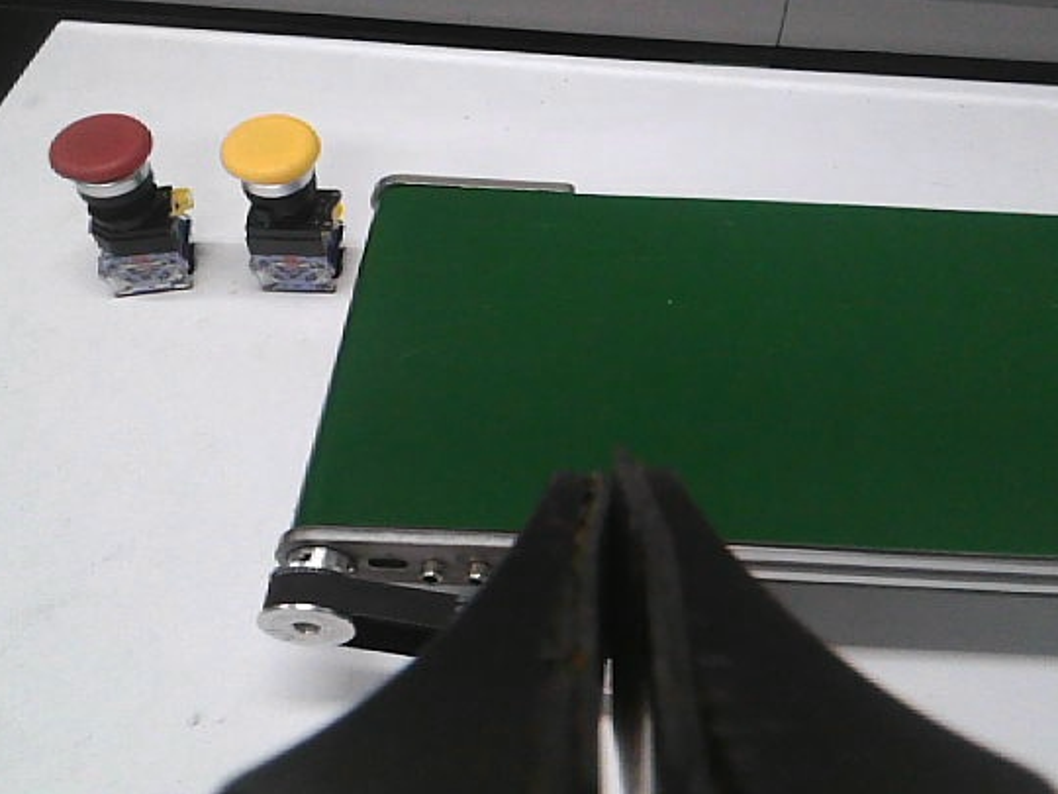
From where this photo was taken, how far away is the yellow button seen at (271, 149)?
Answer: 38.3 cm
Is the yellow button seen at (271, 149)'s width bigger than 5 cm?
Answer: No
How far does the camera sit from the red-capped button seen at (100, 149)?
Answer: 37.6 cm
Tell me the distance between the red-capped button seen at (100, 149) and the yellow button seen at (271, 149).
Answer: 6.4 cm
